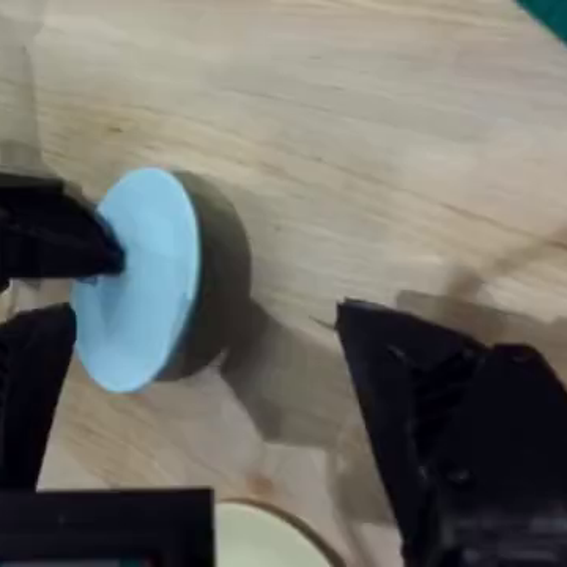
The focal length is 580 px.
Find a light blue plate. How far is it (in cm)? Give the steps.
Pixel: (134, 306)
Edge pixels: (105, 387), (171, 175)
Apparent size = sqrt((171 - 105)**2 + (387 - 175)**2) = 222 px
True size ~ 11.1 cm
Depth = focal length * true size / apparent size = 580 * 11.1 / 222 = 29.0 cm
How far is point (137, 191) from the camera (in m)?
0.30
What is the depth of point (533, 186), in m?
0.22
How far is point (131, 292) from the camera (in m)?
0.30
